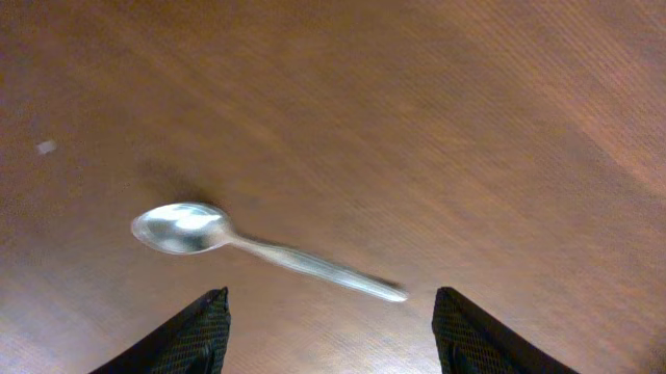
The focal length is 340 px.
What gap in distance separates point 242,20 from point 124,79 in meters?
0.068

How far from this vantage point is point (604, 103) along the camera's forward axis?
172 millimetres

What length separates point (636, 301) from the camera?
190mm

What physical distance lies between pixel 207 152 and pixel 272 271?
7.4cm

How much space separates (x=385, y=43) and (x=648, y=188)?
0.526 ft

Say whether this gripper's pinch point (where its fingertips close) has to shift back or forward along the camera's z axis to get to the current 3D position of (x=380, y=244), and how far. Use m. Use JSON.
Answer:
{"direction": "forward", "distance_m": 0.089}

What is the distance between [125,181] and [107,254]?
0.142 ft

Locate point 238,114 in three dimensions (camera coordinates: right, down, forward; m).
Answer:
(-0.049, -0.038, 0.174)

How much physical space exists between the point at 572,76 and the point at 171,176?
21.5 centimetres

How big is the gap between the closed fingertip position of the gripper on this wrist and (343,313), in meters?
0.104

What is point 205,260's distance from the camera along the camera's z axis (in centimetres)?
18.7

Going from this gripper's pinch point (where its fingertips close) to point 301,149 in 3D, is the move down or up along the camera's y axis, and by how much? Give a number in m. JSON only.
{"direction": "up", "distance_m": 0.054}

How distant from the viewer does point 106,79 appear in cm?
17.2

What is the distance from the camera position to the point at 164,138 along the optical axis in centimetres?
17.6

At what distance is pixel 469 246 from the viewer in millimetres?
184

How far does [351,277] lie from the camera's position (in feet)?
0.616

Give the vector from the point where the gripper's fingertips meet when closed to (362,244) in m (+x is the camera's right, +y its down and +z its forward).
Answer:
(0.016, -0.003, 0.089)

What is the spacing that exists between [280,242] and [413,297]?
0.081 metres

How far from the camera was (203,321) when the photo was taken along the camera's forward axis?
0.077 metres

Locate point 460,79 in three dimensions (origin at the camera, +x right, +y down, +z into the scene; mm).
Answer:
(64, -55, 171)

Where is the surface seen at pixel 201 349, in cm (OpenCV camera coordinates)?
(-3.0, 3.7, 7.7)

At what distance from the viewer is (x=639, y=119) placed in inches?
6.82
